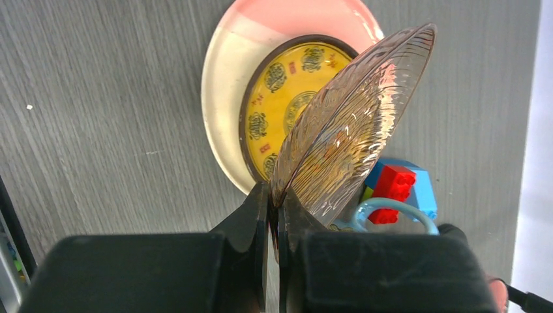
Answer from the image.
Which of pixel column 534, row 81 and pixel column 86, row 111 is at the greater distance from the camera? Answer in JSON. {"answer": "pixel column 534, row 81"}
what depth is pixel column 159, row 130 at
Give it in millimeters. Answer in JSON. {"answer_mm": 211}
ok so pixel column 115, row 140 and pixel column 489, row 237, which one is further away from the camera in this shot
Answer in JSON. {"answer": "pixel column 489, row 237"}
Give the 3D distance separating pixel column 115, row 140 and pixel column 164, row 128. Give it in millimeters. Answer in JSON. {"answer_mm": 34}
